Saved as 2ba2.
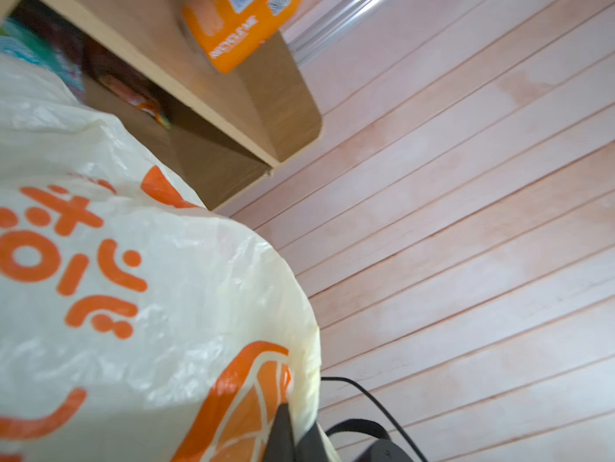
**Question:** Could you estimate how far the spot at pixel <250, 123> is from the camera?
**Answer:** 0.368 meters

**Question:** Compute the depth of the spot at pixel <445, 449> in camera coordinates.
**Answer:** 0.523 meters

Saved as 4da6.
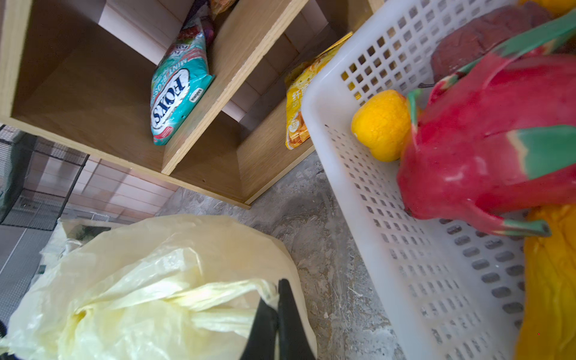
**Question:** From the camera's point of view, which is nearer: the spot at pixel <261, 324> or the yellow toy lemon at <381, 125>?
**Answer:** the spot at pixel <261, 324>

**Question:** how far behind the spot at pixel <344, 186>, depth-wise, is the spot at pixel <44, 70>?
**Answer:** 0.070 meters

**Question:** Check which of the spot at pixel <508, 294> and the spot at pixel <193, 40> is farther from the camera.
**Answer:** the spot at pixel <193, 40>

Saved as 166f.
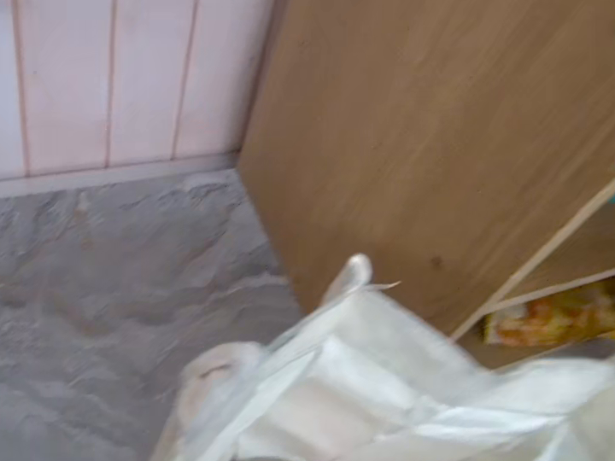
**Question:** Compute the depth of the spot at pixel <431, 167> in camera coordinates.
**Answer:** 0.351 meters

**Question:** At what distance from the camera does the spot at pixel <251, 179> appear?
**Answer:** 0.559 meters

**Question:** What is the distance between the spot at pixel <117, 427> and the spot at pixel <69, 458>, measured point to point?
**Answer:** 0.038 meters

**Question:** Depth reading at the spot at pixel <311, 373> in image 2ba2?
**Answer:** 0.094 meters

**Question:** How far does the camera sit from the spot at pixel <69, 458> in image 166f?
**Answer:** 0.374 meters

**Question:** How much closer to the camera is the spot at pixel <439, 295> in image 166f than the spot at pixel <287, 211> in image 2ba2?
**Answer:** 0.296 meters

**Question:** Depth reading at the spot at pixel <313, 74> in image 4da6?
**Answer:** 0.324 meters

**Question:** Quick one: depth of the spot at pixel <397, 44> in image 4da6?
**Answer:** 0.203 meters

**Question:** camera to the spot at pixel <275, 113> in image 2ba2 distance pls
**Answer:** 0.429 meters

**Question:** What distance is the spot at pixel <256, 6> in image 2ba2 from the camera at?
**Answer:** 0.272 meters

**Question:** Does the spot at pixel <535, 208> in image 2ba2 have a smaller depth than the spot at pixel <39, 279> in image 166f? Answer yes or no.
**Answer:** no

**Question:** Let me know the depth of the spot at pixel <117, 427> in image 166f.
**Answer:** 0.397 meters

